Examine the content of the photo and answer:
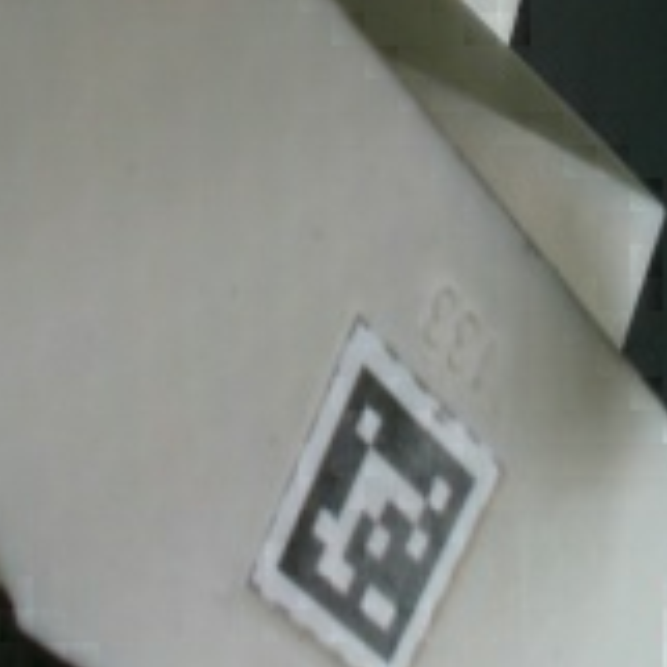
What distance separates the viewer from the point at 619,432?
9.7 centimetres

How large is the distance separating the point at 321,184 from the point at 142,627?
41mm

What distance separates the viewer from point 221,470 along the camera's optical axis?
8.4 cm

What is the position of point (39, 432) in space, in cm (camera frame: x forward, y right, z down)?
(7.6, -3.5, 0.7)

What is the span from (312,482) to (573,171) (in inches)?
2.67

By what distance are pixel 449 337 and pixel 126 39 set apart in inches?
1.78

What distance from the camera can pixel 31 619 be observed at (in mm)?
82

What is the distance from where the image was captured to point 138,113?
70mm

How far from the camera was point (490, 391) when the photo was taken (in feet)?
0.296

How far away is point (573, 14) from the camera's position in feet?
0.862

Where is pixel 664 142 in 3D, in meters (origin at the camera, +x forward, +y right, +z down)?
(0.287, 0.142, -0.046)

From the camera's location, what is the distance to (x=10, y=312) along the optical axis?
72 mm

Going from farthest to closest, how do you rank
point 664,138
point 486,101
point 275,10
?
point 664,138 > point 486,101 > point 275,10

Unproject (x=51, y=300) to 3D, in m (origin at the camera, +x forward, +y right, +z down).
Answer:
(0.073, -0.032, -0.002)

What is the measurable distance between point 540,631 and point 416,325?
0.039 meters

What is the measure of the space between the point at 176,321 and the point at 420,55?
0.069 metres

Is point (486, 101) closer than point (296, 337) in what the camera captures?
No

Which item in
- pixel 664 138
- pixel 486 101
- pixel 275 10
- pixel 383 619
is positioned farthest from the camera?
pixel 664 138

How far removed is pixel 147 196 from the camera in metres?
0.073

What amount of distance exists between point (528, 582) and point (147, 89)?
0.224 feet

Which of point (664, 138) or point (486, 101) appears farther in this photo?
point (664, 138)

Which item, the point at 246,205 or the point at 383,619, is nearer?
the point at 246,205

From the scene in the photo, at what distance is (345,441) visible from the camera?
87mm
